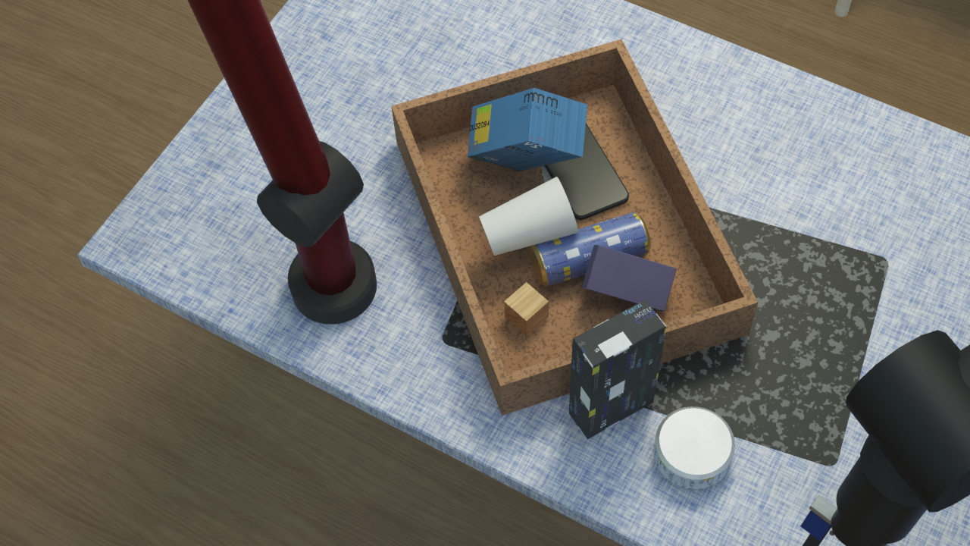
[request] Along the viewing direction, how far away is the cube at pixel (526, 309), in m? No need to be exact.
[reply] Roughly 1.5 metres.
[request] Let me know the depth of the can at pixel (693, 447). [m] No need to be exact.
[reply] 1.5 metres.
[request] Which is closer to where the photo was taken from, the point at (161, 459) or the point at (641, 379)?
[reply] Pretty sure it's the point at (641, 379).
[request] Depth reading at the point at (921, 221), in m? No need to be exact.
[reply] It's 1.6 metres away.
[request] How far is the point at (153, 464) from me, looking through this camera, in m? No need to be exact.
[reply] I'd say 2.4 metres.
